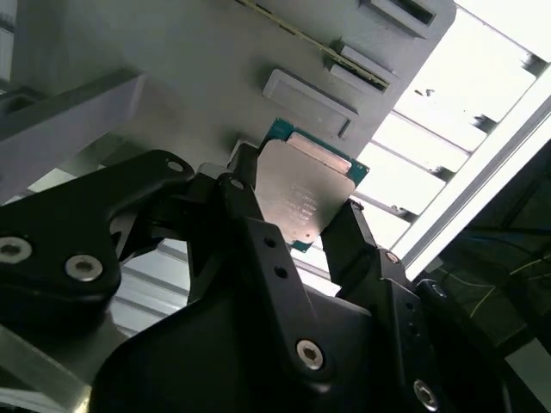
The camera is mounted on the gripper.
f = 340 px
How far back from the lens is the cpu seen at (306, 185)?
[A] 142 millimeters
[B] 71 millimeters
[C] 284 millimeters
[A] 142 millimeters
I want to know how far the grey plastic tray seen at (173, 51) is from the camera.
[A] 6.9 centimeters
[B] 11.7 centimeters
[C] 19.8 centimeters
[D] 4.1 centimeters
[C] 19.8 centimeters
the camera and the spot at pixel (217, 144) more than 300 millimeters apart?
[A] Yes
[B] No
[B] No
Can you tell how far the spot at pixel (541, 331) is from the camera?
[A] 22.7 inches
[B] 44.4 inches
[B] 44.4 inches
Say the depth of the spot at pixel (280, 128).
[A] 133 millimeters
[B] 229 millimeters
[A] 133 millimeters
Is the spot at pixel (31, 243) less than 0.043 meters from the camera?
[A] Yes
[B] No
[B] No
